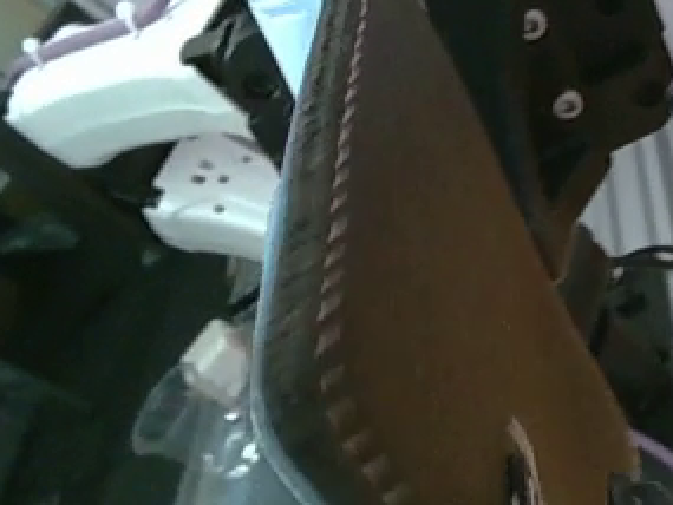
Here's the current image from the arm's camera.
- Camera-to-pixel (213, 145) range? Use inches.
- 21.6 inches
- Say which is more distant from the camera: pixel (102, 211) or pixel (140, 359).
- pixel (140, 359)
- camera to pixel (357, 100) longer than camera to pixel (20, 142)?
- no
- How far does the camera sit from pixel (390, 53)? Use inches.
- 4.1 inches
